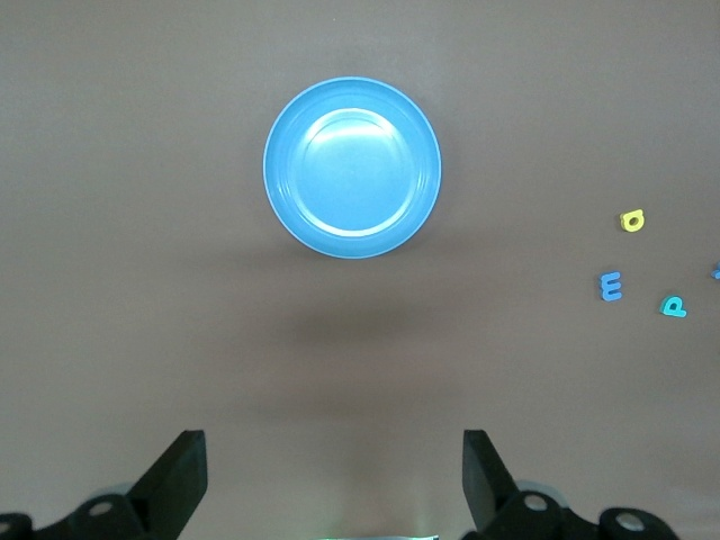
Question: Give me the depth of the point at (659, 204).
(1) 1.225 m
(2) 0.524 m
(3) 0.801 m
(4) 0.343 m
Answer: (2)

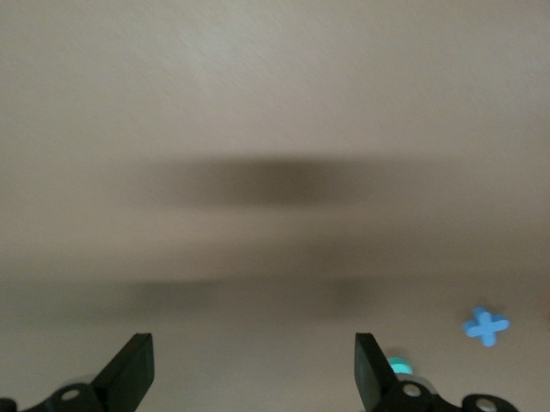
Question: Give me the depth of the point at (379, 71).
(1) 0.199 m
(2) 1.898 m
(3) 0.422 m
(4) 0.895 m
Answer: (1)

